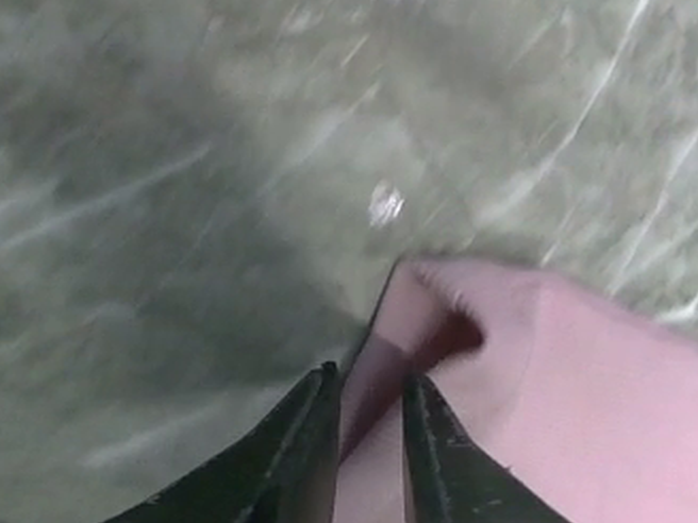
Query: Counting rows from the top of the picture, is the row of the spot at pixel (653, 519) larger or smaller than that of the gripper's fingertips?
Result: larger
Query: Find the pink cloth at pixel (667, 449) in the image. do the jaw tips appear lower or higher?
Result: higher
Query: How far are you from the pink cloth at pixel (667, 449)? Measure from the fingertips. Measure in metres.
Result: 0.108
